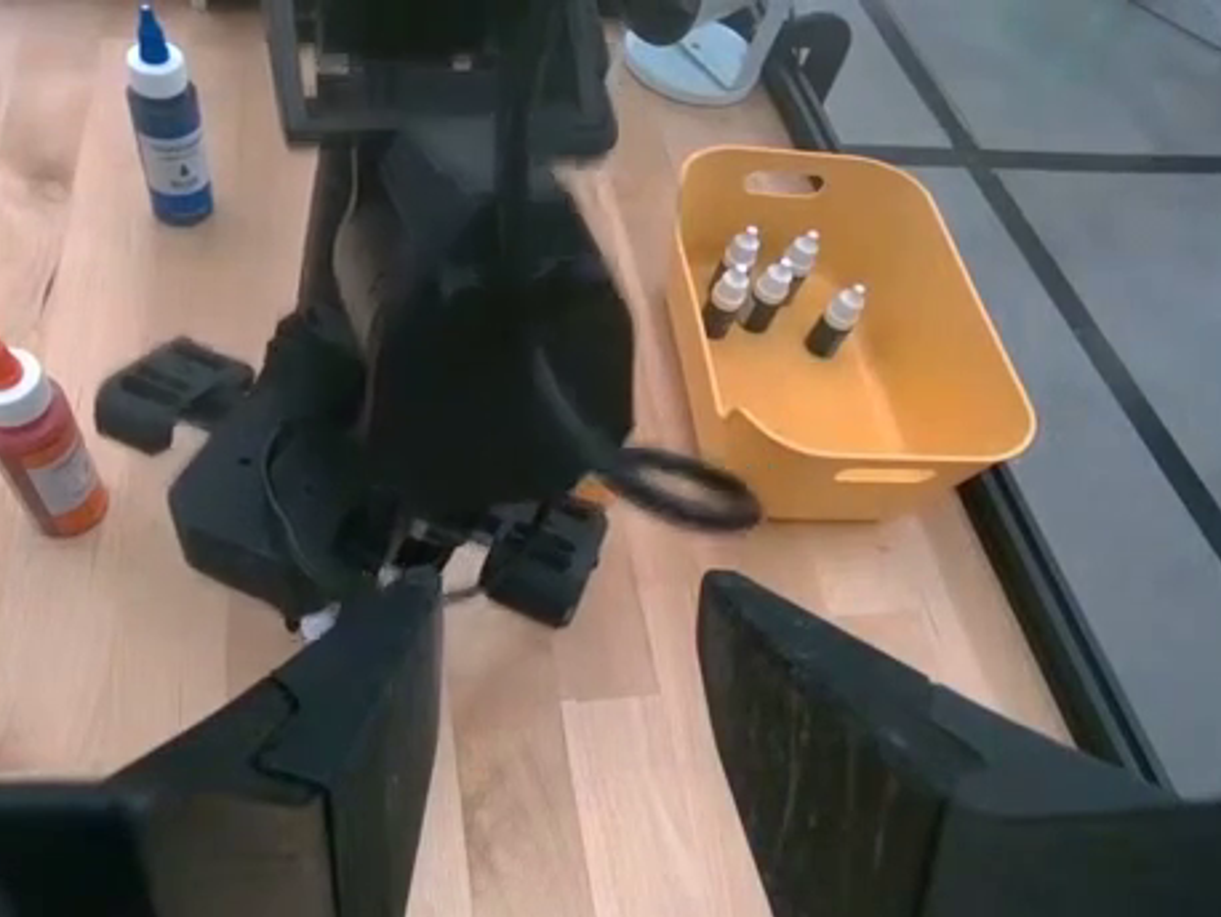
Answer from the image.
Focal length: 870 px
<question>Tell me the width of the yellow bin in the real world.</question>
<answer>16.1cm</answer>
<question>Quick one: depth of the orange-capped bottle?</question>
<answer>31.5cm</answer>
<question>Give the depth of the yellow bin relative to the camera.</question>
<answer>47.8cm</answer>
